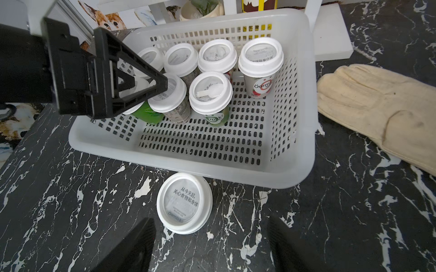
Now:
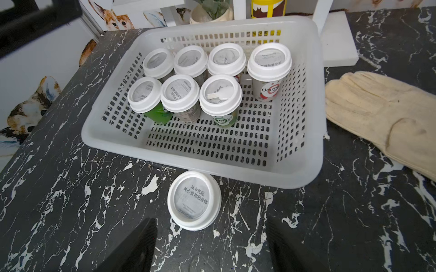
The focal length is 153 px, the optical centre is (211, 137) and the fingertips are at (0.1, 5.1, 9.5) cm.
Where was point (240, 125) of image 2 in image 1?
[233, 123]
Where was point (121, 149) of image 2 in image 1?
[110, 152]
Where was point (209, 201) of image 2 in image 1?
[199, 204]
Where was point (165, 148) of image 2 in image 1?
[158, 149]
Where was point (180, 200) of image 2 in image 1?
[170, 203]
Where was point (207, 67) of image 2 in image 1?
[198, 65]
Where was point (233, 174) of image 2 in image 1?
[223, 175]
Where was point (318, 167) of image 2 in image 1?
[310, 164]
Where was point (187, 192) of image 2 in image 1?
[177, 194]
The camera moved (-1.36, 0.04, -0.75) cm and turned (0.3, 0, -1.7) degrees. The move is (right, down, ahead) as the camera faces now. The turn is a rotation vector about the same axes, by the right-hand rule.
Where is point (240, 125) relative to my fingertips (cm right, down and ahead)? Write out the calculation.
Match in image 1: (233, 123)
Lens distortion: small
Corrected for the turn = (233, 123) rotated by (-0.3, 0, 1.7) degrees = (233, 124)
Parallax in x = 233 − 240 = -7 px, too small to triangulate
Depth ≈ 30.3 cm
Right of the camera = (x − centre x) × depth / focal length = (240 − 211) × 30.3 / 153 = 5.7 cm
Down from the camera = (y − centre y) × depth / focal length = (125 − 137) × 30.3 / 153 = -2.4 cm
From the fingertips = (right, down, depth) − fingertips = (5.7, -2.4, 30.3) − (0.1, 5.1, 9.5) = (5.6, -7.5, 20.8) cm
Would closing now pinch that exact spot? no
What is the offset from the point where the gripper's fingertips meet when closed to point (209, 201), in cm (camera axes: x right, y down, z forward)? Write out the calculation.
Match in image 1: (199, 204)
Lens distortion: small
Corrected for the turn = (199, 204) rotated by (-0.3, 0, 1.7) degrees = (197, 205)
Parallax in x = 197 − 209 = -12 px
Pixels from centre = 197 − 211 = -14 px
Depth = (focal length × move right − pixels from centre × move ahead) / parallax = (153 × (-1.36) − (-14) × (-0.75)) / (-12) = (-208.08 − 10.5) / (-12) = -218.58 / (-12) = 18.2 cm
Right of the camera ≈ -0.2 cm
Down from the camera ≈ 7.1 cm
From the fingertips = (right, down, depth) − fingertips = (-0.2, 7.1, 18.2) − (0.1, 5.1, 9.5) = (-0.3, 2.0, 8.7) cm
Would closing now pinch that exact spot? no
